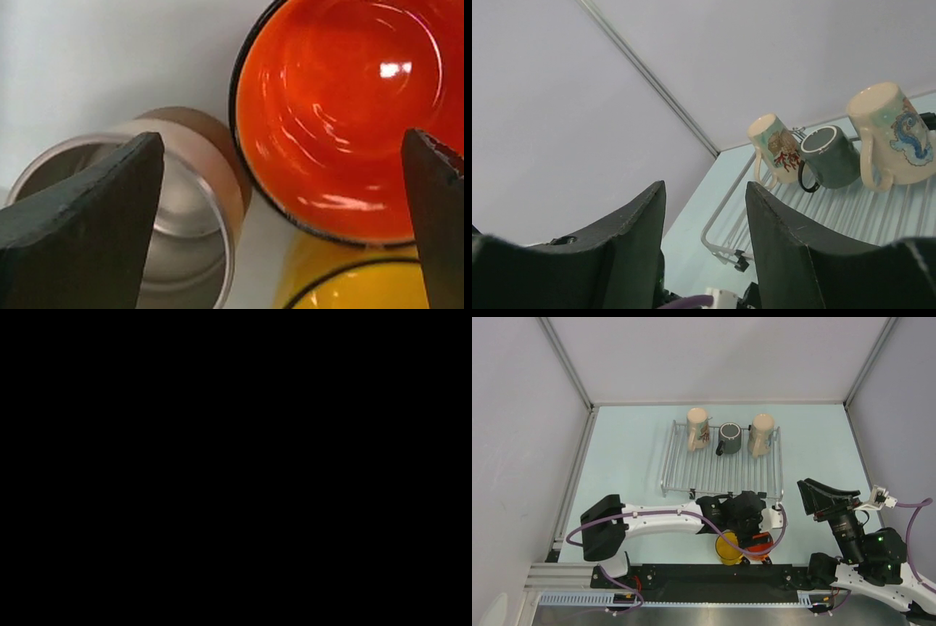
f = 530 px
What's the remaining forward stroke to the steel cup @ x=188, y=255, in millimetres? Tell me briefly.
Answer:
7 millimetres ahead.
left or right of the gripper, the steel cup @ x=188, y=255? Tell me briefly.
Answer:
Left, judging by the image.
